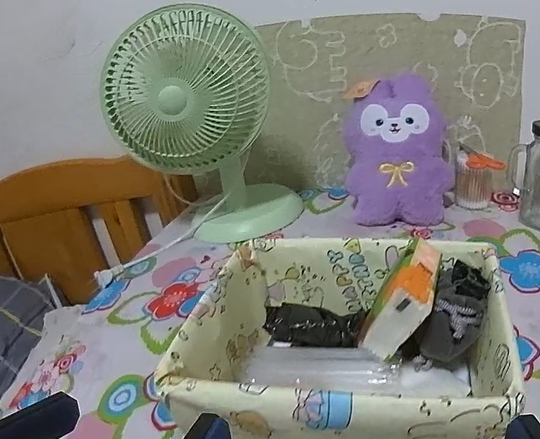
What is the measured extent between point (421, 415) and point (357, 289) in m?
0.157

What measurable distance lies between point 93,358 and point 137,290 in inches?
4.83

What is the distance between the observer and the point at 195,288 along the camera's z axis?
47.6cm

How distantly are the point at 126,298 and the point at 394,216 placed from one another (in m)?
0.357

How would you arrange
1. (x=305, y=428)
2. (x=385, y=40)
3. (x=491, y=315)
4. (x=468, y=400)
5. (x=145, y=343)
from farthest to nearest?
(x=385, y=40)
(x=145, y=343)
(x=491, y=315)
(x=305, y=428)
(x=468, y=400)

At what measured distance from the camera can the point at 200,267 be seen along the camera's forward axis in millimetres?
519

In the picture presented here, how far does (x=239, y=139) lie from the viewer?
494mm

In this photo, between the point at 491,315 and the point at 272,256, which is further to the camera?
the point at 272,256

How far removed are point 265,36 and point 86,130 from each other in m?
0.424

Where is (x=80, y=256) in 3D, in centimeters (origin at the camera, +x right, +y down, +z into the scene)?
(-46.6, 6.5, 92.6)

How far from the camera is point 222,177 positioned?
0.602m

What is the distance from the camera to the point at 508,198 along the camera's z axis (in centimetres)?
55.2

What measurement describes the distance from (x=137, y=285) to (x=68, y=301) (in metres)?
0.642

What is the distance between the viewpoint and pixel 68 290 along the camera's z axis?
0.997 metres

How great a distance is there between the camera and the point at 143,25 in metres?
0.429

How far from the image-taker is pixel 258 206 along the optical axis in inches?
23.78

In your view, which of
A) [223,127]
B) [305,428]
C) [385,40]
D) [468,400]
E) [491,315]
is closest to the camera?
[468,400]

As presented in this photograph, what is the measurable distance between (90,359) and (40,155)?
0.677 m

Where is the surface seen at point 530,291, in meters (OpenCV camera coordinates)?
(0.259, 0.064, 0.347)

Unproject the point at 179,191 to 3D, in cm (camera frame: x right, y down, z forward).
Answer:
(-16.5, -5.5, 73.8)

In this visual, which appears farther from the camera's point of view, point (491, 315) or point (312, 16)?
point (312, 16)

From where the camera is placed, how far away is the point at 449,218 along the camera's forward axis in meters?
0.515

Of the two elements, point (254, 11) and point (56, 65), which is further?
point (56, 65)
